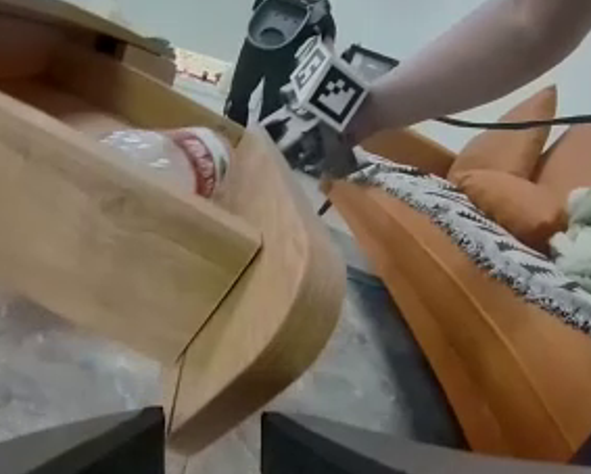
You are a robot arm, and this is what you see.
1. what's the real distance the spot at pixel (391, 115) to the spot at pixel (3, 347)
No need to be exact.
622 mm
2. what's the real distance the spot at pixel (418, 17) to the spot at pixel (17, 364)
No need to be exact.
3315 mm
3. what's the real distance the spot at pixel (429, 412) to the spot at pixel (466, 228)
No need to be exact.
426 mm
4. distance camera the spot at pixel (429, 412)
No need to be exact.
672 mm
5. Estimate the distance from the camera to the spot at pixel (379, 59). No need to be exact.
2250 mm
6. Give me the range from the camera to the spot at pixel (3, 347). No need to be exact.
314 mm
